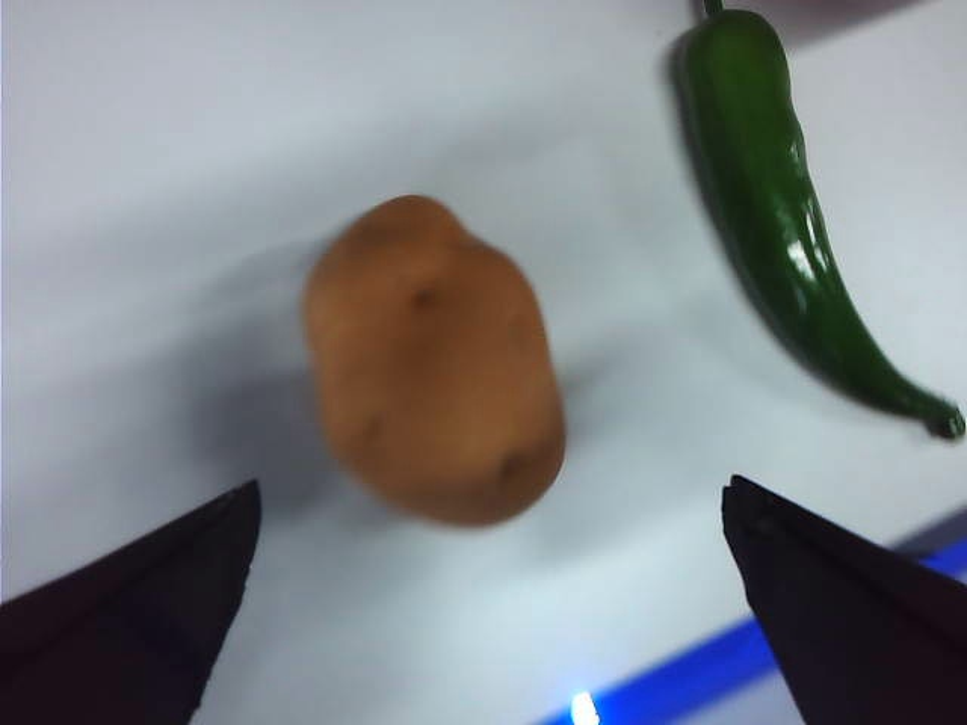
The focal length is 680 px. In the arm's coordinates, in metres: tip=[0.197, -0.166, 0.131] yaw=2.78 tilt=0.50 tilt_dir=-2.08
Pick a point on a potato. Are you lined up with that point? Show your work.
Potato: pixel (441, 407)
Going straight down, the gripper lands at: (483, 508)
Offset right in the image ≈ -0.010 m
Offset up in the image ≈ 0.024 m
Image right, in the arm's axes = (cos(yaw), sin(yaw)) = (cos(2.78), sin(2.78)) = (-0.935, 0.354)
Image up, in the arm's axes = (-sin(yaw), cos(yaw)) = (-0.354, -0.935)
Move = offset right * image right + offset up * image up = -0.010 * (-0.935, 0.354) + 0.024 * (-0.354, -0.935) = (0.001, -0.026) m
Goal = tip + move = (0.197, -0.166) + (0.001, -0.026) = (0.198, -0.192) m
Length of the move = sqrt(0.001^2 + (-0.026)^2) = 0.026 m
Lined up (within 0.02 m)? 0.026 >= 0.02, so no
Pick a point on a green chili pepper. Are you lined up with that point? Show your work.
Green chili pepper: pixel (733, 71)
Going straight down, the gripper lands at: (483, 508)
Offset right in the image ≈ 0.082 m
Offset up in the image ≈ 0.134 m
Image right, in the arm's axes = (cos(yaw), sin(yaw)) = (cos(2.78), sin(2.78)) = (-0.935, 0.354)
Image up, in the arm's axes = (-sin(yaw), cos(yaw)) = (-0.354, -0.935)
Move = offset right * image right + offset up * image up = 0.082 * (-0.935, 0.354) + 0.134 * (-0.354, -0.935) = (-0.124, -0.096) m
Goal = tip + move = (0.197, -0.166) + (-0.124, -0.096) = (0.073, -0.262) m
Length of the move = sqrt((-0.124)^2 + (-0.096)^2) = 0.157 m
Lined up (within 0.02 m)? 0.157 >= 0.02, so no
